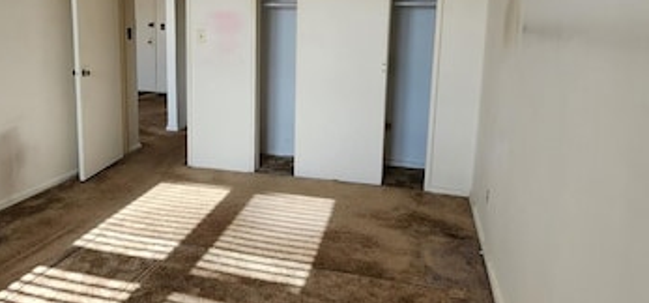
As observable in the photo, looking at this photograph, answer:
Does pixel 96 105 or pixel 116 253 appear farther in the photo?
pixel 96 105

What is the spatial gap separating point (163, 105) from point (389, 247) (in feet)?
16.6

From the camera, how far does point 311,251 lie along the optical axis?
120 inches

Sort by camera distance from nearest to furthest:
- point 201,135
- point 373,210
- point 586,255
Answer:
point 586,255 < point 373,210 < point 201,135

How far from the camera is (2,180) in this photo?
327cm

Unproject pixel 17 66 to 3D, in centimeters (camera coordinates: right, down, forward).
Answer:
(-218, -60, 329)

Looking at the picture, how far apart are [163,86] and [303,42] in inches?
186

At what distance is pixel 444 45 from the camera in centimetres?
395

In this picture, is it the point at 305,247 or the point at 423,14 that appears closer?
the point at 305,247

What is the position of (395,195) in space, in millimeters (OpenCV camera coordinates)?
(511, 323, 4076)

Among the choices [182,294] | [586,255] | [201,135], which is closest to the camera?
[586,255]

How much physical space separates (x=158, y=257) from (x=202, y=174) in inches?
61.1

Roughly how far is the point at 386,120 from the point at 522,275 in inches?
103

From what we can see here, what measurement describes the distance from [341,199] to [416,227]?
646 millimetres

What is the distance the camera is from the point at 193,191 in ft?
12.8

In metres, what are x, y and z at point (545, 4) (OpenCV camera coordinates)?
(0.80, -0.55, 2.00)

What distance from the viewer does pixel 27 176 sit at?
3490mm

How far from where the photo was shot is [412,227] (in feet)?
11.5

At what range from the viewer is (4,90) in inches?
126

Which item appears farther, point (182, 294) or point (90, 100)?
point (90, 100)

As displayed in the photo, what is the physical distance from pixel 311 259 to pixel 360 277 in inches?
12.2

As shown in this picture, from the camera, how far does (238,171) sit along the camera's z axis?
4.45 m

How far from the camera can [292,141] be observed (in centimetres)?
495
